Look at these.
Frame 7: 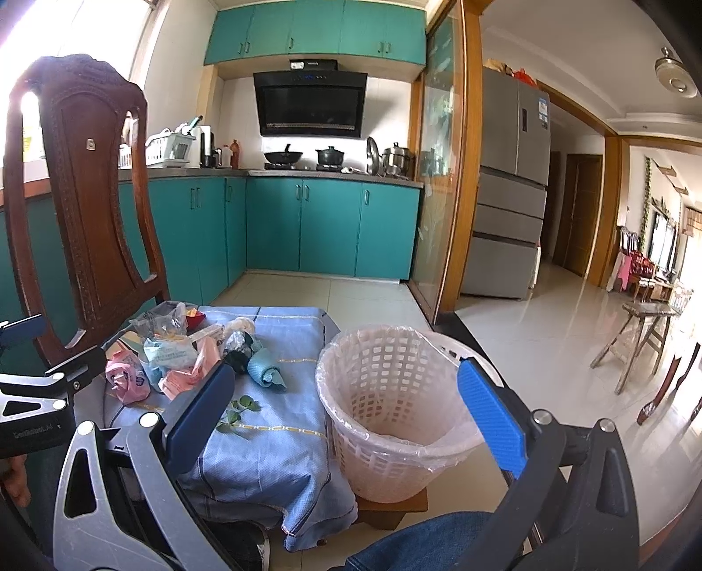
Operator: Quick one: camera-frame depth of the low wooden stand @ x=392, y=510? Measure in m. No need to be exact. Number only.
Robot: 0.4
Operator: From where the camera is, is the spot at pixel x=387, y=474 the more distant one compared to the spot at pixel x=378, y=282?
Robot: no
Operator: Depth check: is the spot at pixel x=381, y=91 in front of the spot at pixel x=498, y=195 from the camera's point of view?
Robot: no
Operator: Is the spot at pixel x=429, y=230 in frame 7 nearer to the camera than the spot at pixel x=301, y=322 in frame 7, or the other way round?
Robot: spot at pixel x=301, y=322 in frame 7
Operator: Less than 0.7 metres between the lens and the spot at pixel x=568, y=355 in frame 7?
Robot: no
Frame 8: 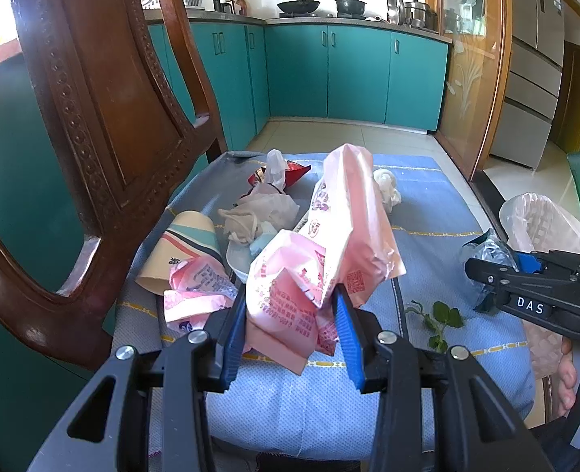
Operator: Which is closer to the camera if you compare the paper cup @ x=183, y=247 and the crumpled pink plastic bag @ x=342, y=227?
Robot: crumpled pink plastic bag
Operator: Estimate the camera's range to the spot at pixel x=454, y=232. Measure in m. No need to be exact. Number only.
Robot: 0.3
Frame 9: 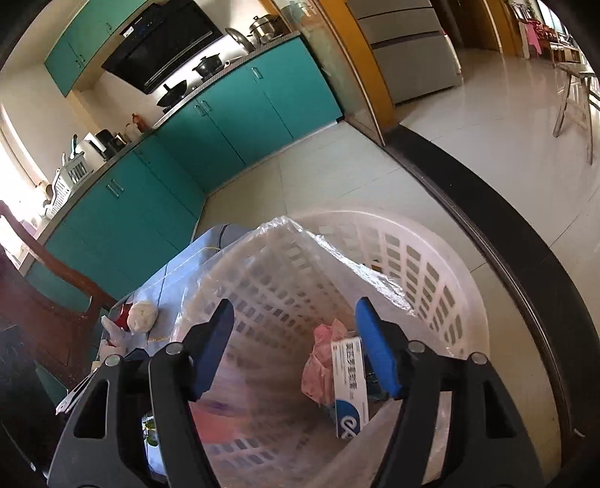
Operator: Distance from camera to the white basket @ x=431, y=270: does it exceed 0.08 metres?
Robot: yes
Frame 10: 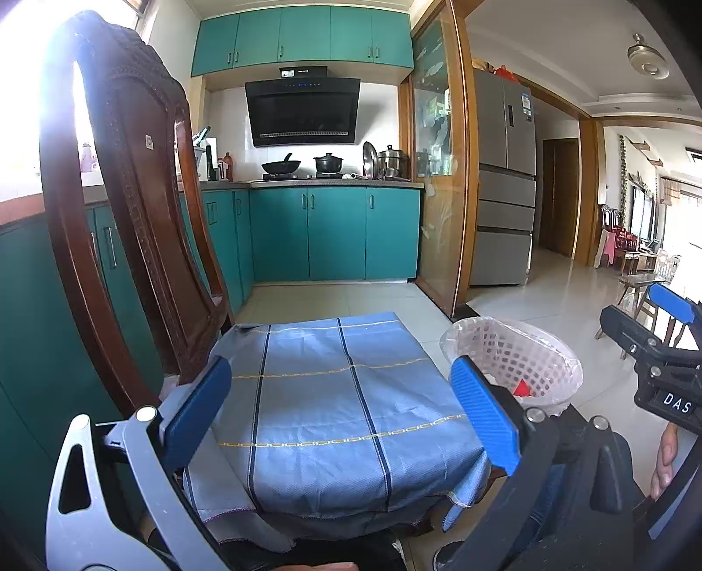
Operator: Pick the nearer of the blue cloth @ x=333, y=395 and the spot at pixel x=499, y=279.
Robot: blue cloth @ x=333, y=395
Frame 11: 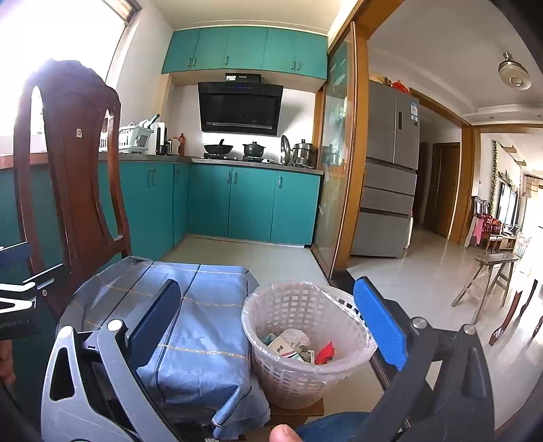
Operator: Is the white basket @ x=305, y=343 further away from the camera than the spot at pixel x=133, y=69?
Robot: no
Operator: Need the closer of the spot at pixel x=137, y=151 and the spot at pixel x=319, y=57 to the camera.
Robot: spot at pixel x=137, y=151
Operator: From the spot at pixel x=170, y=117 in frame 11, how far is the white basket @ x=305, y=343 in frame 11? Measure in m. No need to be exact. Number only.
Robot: 2.8
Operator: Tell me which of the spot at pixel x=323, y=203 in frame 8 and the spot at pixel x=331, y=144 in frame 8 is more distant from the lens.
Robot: spot at pixel x=331, y=144 in frame 8
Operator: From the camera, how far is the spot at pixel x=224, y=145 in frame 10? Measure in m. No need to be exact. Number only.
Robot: 2.1
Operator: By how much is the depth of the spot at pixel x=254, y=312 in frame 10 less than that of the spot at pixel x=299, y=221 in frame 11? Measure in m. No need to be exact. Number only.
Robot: 0.4
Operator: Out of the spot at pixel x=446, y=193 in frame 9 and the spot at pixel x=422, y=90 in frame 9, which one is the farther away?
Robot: spot at pixel x=422, y=90 in frame 9
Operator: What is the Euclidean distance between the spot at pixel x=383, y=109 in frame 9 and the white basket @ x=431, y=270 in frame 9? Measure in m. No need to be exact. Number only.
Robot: 1.3
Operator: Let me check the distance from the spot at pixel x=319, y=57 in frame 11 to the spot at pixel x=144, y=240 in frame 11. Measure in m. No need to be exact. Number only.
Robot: 2.4
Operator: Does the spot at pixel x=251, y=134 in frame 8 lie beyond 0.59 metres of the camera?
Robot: yes
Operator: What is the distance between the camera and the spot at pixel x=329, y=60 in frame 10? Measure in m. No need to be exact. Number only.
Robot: 1.6
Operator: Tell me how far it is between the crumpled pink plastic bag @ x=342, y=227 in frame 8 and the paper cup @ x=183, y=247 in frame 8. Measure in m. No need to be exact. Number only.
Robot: 0.2
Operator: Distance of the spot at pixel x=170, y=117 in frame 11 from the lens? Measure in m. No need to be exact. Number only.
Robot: 2.2
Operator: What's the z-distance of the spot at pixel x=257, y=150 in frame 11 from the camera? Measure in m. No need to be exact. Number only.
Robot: 2.1
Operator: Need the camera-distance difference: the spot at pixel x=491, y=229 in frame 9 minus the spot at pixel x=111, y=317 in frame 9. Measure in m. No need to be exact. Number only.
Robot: 0.1
